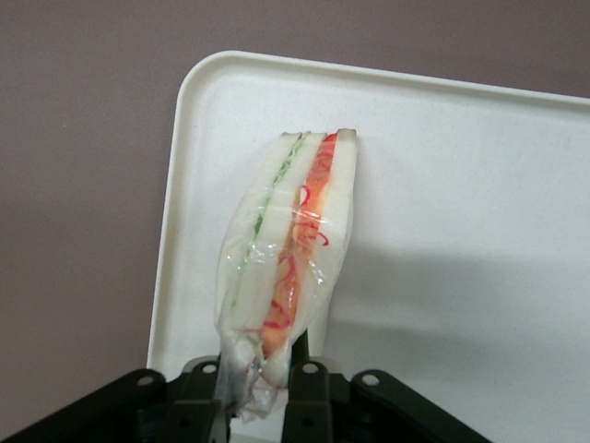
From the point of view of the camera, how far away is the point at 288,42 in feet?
0.71

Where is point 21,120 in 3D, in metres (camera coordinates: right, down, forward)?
(-0.186, -0.071, 0.240)

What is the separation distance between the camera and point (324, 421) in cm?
8.6

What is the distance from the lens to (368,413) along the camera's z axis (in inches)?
4.04

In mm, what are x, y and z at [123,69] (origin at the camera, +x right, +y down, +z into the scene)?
(-112, -101, 229)

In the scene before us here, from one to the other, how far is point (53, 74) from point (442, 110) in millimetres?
250

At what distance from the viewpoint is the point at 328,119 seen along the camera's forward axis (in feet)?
0.71

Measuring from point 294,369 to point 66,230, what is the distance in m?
0.21

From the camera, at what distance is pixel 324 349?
23.3cm

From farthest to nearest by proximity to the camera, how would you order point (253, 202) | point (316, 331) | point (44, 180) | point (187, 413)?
point (44, 180), point (316, 331), point (253, 202), point (187, 413)

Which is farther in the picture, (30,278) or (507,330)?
(30,278)

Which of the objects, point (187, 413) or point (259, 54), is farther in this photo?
point (259, 54)

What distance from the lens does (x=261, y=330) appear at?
12.1 cm

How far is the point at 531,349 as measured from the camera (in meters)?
0.22

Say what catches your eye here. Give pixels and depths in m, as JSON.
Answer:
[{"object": "tray", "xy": [479, 185], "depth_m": 0.213}, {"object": "squeezed sandwich", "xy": [287, 273], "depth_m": 0.132}]

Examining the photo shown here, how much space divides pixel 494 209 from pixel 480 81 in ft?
0.25

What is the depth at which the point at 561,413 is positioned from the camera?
0.22 meters

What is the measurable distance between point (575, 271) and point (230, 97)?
0.23 m
